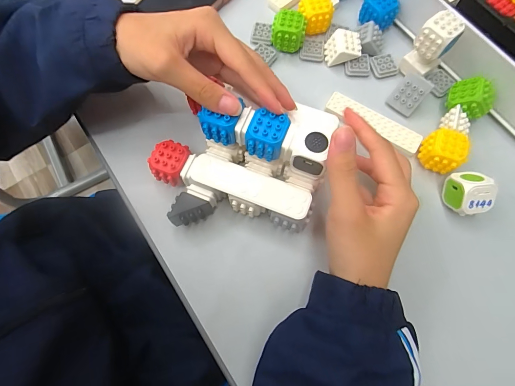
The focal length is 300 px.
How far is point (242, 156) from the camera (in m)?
0.222
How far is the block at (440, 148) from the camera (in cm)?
29.8
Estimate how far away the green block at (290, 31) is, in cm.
34.0
